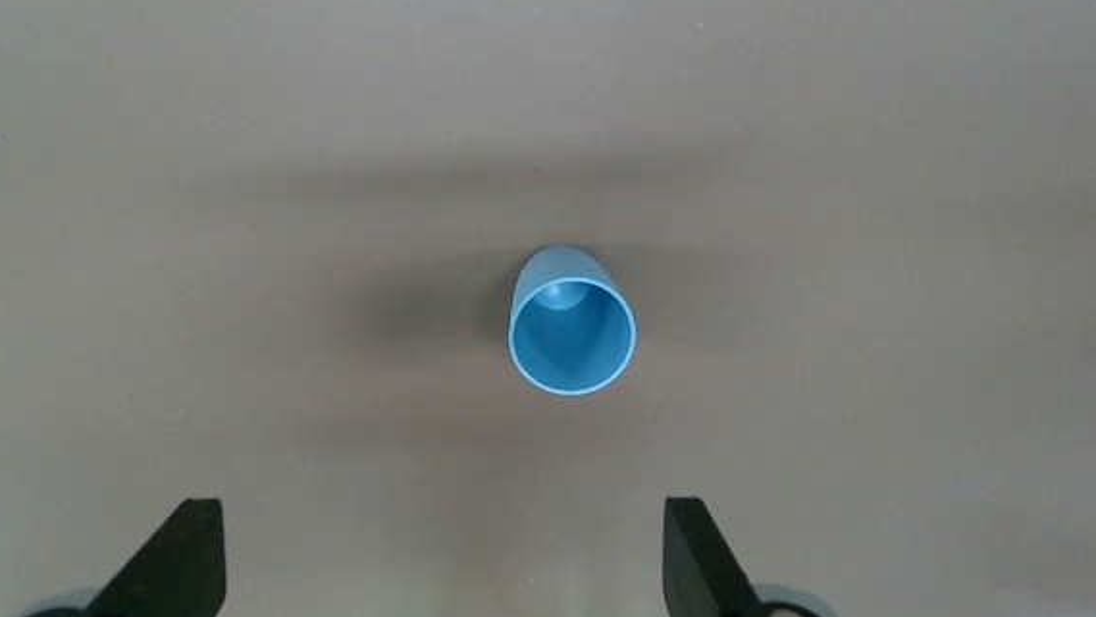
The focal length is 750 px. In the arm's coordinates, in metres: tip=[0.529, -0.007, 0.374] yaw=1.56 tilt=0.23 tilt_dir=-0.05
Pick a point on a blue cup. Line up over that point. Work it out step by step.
Blue cup: pixel (571, 321)
Going straight down, the gripper lands at: (481, 148)
Error right in the picture ~ 0.062 m
Error up in the picture ~ -0.124 m
Picture right, in the arm's axes = (cos(yaw), sin(yaw)) = (cos(1.56), sin(1.56)) = (0.011, 1.000)
Picture up, in the arm's axes = (-sin(yaw), cos(yaw)) = (-1.000, 0.011)
Move = error right * picture right + error up * picture up = 0.062 * (0.011, 1.000) + (-0.124) * (-1.000, 0.011) = (0.125, 0.061) m
Goal = tip + move = (0.529, -0.007) + (0.125, 0.061) = (0.654, 0.054) m
Length of the move = sqrt(0.125**2 + 0.061**2) = 0.139 m
Lined up before moving (within 0.02 m)? 0.139 >= 0.02, so no
